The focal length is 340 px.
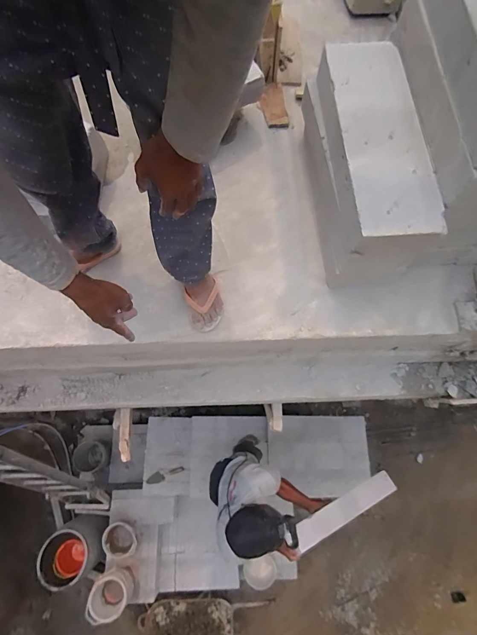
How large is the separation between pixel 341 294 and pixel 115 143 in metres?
0.958

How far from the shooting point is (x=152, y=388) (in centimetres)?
132.8

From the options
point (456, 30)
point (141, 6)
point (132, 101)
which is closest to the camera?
point (141, 6)

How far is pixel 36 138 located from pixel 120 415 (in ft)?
3.793

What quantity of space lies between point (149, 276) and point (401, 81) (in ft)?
2.962

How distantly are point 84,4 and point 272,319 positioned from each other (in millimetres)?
776

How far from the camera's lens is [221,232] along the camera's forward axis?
3.679ft

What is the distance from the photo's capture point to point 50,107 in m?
0.563

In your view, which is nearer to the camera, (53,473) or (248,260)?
(248,260)

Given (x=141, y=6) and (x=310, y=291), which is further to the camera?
(x=310, y=291)

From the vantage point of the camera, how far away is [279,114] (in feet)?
4.139

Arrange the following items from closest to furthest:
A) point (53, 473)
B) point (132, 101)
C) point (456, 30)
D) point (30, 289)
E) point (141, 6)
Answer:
1. point (141, 6)
2. point (132, 101)
3. point (456, 30)
4. point (30, 289)
5. point (53, 473)

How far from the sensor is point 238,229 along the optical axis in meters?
1.146

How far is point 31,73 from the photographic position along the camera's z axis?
0.487m

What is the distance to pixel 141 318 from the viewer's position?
1026mm

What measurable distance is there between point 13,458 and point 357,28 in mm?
2851

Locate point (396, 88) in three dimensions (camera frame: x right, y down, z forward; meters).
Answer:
(0.431, -0.626, 0.927)

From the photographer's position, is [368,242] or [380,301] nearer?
[368,242]

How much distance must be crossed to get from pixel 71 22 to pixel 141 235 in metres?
0.700

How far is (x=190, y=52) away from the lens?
347 millimetres

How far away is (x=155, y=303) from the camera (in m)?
1.047

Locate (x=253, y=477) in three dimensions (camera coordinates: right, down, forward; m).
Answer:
(0.070, 0.759, 1.617)

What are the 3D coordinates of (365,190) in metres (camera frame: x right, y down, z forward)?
(0.301, -0.301, 0.804)
